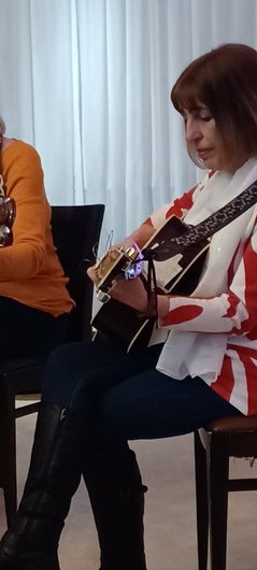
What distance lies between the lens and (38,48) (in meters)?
5.08

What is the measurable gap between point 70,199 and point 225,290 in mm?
3032

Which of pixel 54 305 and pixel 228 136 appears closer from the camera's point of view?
pixel 228 136

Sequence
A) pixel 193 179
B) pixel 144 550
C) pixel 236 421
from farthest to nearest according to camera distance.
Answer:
pixel 193 179, pixel 144 550, pixel 236 421

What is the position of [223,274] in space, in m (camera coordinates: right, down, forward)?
(0.17, -0.02, 2.15)

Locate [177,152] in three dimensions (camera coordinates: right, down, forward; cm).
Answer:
(21, -56, 497)

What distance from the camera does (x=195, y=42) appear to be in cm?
492

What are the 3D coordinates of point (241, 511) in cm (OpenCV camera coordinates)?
(30, 59, 302)

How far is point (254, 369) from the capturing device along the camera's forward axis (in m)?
2.14

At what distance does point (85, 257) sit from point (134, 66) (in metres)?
2.07

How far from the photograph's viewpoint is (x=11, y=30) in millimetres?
5108

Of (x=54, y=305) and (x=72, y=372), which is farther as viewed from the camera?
(x=54, y=305)

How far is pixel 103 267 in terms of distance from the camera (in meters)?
2.09

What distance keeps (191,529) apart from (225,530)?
0.81 m

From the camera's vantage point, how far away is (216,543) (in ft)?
6.93

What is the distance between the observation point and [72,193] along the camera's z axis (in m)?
5.13

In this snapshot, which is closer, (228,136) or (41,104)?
(228,136)

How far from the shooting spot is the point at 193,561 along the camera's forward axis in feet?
8.76

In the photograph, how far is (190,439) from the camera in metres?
3.88

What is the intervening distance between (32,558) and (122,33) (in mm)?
3272

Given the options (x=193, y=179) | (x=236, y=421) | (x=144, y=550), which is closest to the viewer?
(x=236, y=421)

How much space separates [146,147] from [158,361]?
293 centimetres

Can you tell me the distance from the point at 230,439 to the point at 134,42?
124 inches
